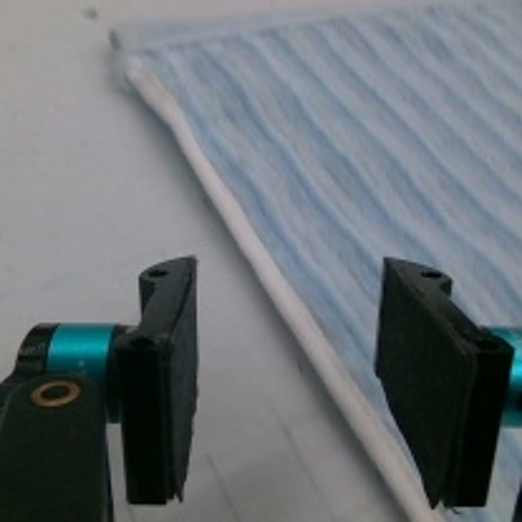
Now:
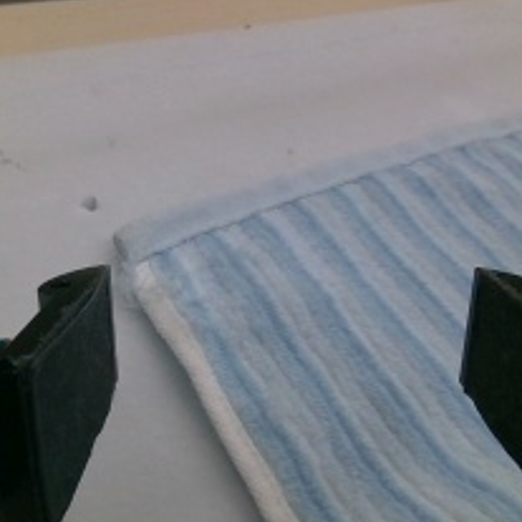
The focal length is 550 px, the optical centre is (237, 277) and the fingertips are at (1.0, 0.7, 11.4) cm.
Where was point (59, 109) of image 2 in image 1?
out of view
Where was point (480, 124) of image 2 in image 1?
out of view
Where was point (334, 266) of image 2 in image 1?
[302, 79]
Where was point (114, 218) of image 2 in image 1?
[112, 23]
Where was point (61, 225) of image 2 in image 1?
[67, 26]
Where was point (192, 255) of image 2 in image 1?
[179, 57]
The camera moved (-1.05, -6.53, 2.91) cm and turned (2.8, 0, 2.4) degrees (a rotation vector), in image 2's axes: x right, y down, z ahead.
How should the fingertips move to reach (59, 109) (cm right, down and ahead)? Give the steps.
In image 1: out of view, so can't triangulate
Depth ≈ 21.6 cm
Right of the camera = (x - centre x) * depth / focal length = (59 - 237) * 21.6 / 550 = -7.0 cm
Down from the camera = (y - centre y) * depth / focal length = (109 - 277) * 21.6 / 550 = -6.6 cm
From the fingertips = (right, down, depth) - fingertips = (-7.0, -6.6, 21.6) - (1.0, 0.7, 11.4) = (-8.0, -7.3, 10.2) cm
If I closed now, would that point be between the fingertips? no
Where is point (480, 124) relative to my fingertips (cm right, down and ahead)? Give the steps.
In image 1: out of view, so can't triangulate
Depth ≈ 26.3 cm
Right of the camera = (x - centre x) * depth / focal length = (480 - 237) * 26.3 / 550 = 11.6 cm
Down from the camera = (y - centre y) * depth / focal length = (124 - 277) * 26.3 / 550 = -7.3 cm
From the fingertips = (right, down, depth) - fingertips = (11.6, -7.3, 26.3) - (1.0, 0.7, 11.4) = (10.6, -8.0, 14.9) cm
If I closed now, would that point be between the fingertips? no
